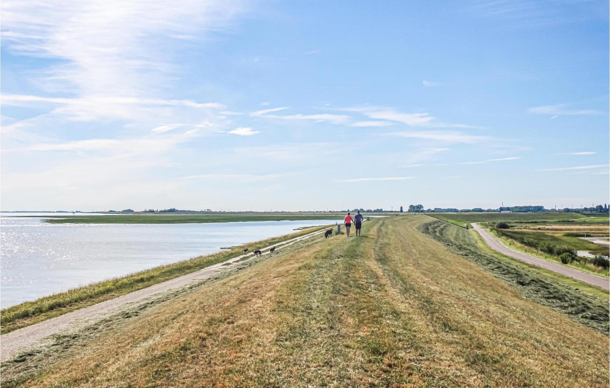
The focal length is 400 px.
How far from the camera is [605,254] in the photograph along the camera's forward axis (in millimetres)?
61938

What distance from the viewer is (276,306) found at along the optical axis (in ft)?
53.7

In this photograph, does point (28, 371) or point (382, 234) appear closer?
point (28, 371)

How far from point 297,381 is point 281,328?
364 cm

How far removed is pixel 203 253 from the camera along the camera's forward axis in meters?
57.8

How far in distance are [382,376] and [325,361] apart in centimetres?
166

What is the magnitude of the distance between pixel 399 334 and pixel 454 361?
2.06m

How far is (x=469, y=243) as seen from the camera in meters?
73.1

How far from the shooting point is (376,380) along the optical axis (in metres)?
10.2

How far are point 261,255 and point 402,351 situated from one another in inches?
1469

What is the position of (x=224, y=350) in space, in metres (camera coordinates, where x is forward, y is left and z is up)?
(12.38, 2.50, -4.82)

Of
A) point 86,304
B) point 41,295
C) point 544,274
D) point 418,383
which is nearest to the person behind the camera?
point 418,383

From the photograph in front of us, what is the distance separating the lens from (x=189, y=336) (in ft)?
45.0

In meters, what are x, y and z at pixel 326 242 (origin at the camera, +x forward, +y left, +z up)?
(42.53, -2.31, -5.13)

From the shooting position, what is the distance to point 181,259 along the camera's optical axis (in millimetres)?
52031

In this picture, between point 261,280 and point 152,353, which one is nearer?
point 152,353

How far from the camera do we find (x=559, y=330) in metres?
19.0

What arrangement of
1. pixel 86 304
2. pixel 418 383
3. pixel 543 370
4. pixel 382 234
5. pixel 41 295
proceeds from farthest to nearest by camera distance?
1. pixel 382 234
2. pixel 41 295
3. pixel 86 304
4. pixel 543 370
5. pixel 418 383

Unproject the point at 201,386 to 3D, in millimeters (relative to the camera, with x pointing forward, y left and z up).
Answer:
(10258, 2648, -4918)

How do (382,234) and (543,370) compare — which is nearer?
(543,370)

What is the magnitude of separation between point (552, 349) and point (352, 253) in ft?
56.1

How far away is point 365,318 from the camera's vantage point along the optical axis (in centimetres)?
1482

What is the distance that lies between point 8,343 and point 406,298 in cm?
1820
